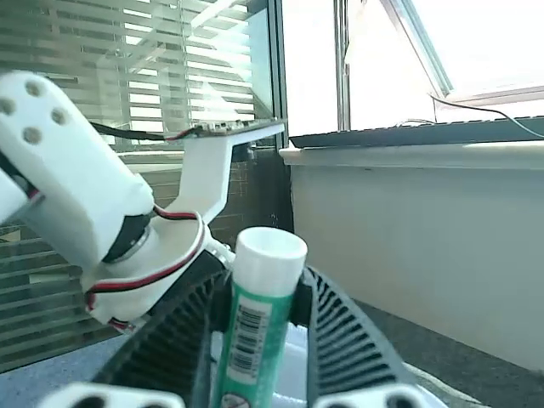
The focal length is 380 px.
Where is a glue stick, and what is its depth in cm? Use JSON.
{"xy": [270, 254], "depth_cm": 11.4}
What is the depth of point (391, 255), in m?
0.573
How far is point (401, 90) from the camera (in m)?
0.922
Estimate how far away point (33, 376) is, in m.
0.499
